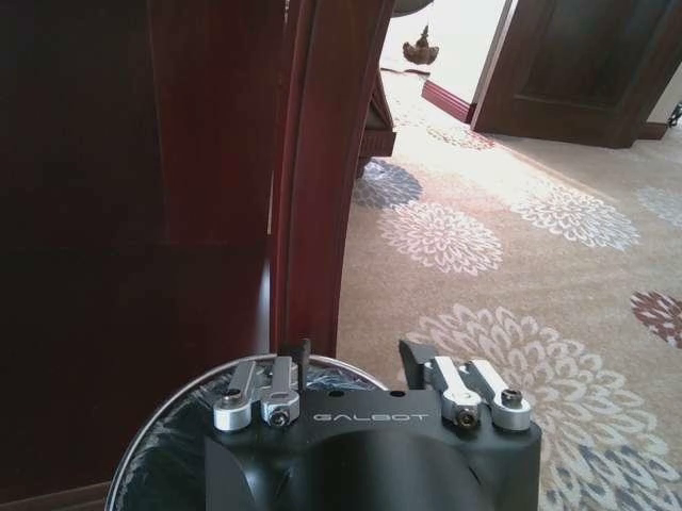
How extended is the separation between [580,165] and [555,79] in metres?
0.39

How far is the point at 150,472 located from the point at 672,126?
3.33 m

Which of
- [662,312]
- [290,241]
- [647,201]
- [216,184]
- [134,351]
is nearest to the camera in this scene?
[290,241]

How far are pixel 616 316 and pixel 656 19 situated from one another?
4.839 ft

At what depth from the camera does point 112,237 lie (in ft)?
2.31

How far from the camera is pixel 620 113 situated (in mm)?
1871

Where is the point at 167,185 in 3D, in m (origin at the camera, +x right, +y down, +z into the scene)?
(-0.282, -0.122, 0.693)

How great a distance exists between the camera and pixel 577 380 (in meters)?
0.73

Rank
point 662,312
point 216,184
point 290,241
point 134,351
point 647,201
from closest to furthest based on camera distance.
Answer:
point 290,241
point 134,351
point 216,184
point 662,312
point 647,201

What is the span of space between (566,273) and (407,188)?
1.615 feet

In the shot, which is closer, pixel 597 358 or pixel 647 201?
pixel 597 358

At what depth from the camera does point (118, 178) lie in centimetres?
65.8

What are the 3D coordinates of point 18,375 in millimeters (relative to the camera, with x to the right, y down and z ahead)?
(-388, 143, 503)

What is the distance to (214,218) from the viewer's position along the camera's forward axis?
0.75 metres

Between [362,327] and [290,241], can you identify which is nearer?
[290,241]

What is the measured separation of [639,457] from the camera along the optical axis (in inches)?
24.44

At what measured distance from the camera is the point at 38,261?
0.66 meters

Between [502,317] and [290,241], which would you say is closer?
[290,241]

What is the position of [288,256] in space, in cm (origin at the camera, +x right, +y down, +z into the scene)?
(-4.7, -0.2, 40.3)

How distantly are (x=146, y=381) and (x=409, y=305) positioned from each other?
19.38 inches

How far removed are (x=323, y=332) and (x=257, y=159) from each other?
38.7cm

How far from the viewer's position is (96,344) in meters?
0.56

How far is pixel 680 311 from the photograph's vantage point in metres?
0.95
